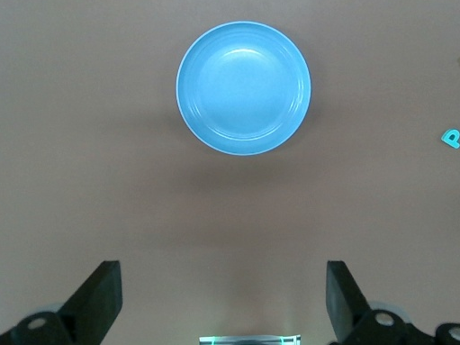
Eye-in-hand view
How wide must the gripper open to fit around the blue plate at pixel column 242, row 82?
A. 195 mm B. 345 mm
A.
